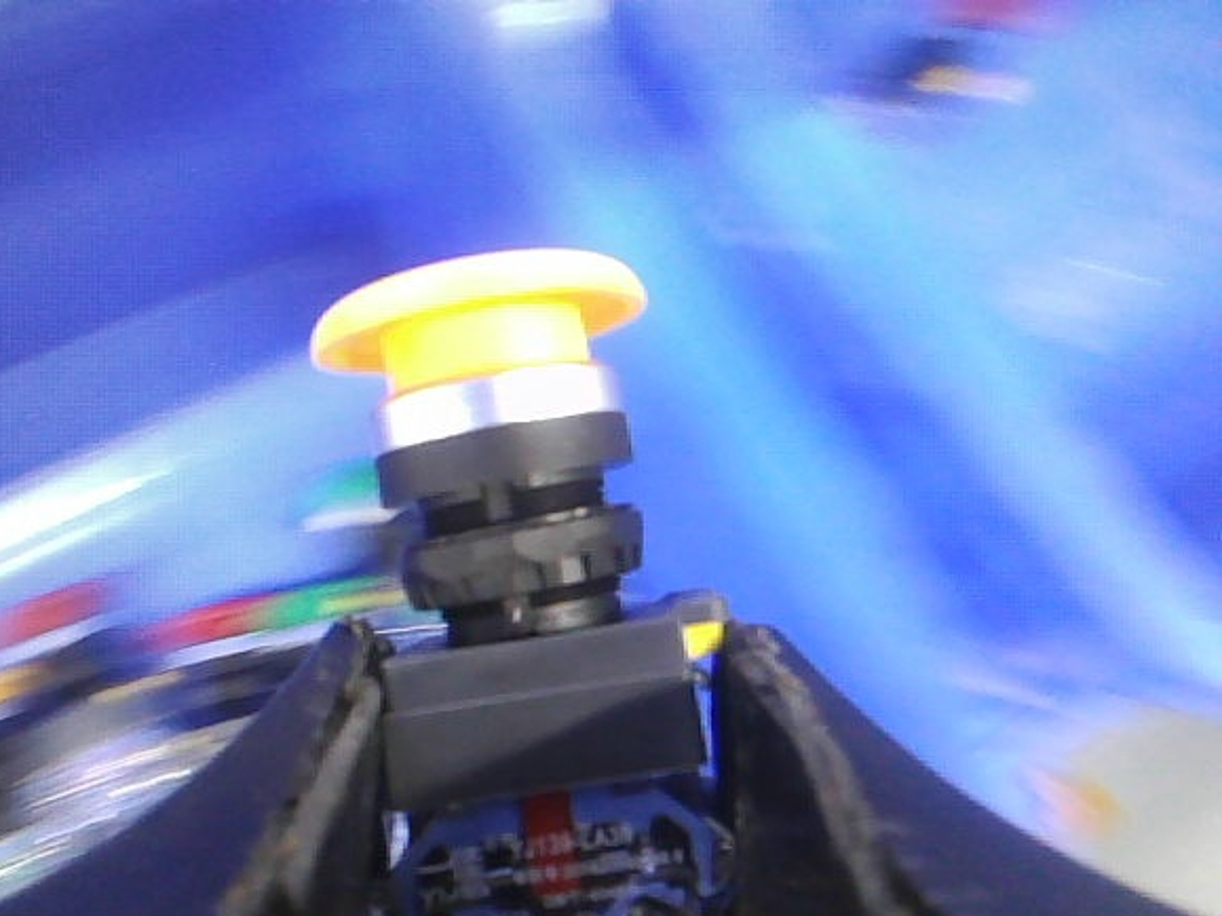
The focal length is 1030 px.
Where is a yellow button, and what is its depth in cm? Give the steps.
Location: (484, 315)
Opposite edges: (313, 344), (642, 288)
Span in the image = √((642 - 313)² + (344 - 288)²) = 334 px
Actual span ≈ 3.7 cm
Distance from the camera = focal length · actual span / span in the image = 1030 · 3.7 / 334 = 11.4 cm
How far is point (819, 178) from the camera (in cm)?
27.0
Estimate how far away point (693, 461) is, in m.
0.251
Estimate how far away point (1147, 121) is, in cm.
49.7
